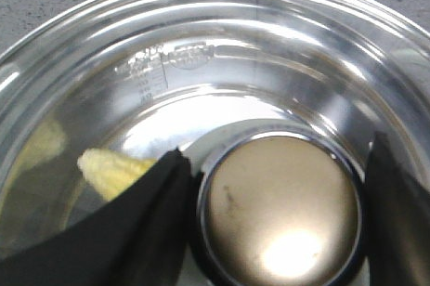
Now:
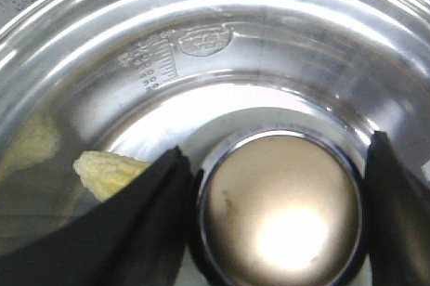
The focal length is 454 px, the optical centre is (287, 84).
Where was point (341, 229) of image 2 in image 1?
moved
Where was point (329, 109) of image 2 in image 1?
[297, 113]
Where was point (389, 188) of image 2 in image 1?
on the gripper
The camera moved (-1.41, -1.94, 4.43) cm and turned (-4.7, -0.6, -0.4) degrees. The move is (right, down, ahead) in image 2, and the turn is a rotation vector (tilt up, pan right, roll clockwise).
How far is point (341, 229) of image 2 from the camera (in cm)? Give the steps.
In image 1: it moved, so can't triangulate
Estimated depth ≈ 10.4 cm
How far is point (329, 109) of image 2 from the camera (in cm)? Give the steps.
In image 1: (297, 113)
Lens distortion: small
With the camera's turn undone = (297, 113) rotated by (4.7, 0.6, 0.4) degrees = (302, 76)
Shift in y = 76 − 109 = -33 px
Pixels from centre = 76 − 84 = -8 px
Depth = (focal length × move down − pixels from centre × move ahead) / shift = (454 × (-1.94) − (-8) × 4.43) / (-33) = (-880.76 − (-35.44)) / (-33) = -845.32 / (-33) = 25.6 cm
